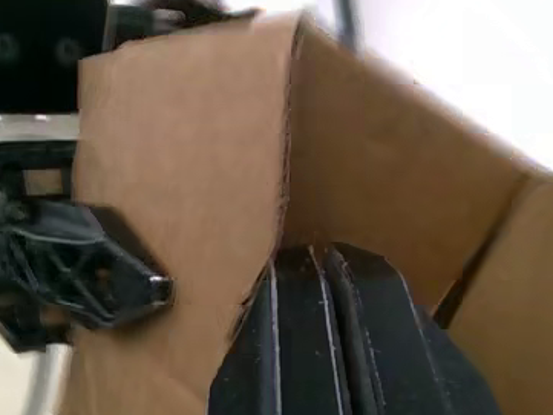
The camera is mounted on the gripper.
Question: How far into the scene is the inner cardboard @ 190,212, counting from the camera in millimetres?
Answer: 112

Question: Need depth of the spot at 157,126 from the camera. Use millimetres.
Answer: 124

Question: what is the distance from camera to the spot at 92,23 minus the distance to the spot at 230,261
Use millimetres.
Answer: 78

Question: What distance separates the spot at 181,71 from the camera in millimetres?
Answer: 115

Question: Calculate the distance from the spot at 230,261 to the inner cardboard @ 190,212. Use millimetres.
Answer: 15

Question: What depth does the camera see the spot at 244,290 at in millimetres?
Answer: 98

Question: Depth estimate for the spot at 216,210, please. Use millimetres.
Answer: 106

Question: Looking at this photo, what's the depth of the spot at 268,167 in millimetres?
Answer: 96

